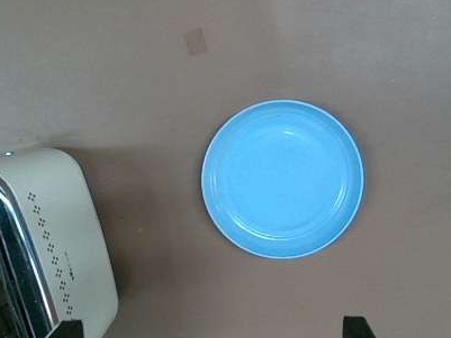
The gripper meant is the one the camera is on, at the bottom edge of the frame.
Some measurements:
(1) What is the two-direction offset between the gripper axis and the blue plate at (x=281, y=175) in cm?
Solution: right by 5.7, then up by 1.2
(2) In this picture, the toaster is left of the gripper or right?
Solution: left
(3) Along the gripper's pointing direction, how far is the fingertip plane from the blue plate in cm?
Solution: 38.6
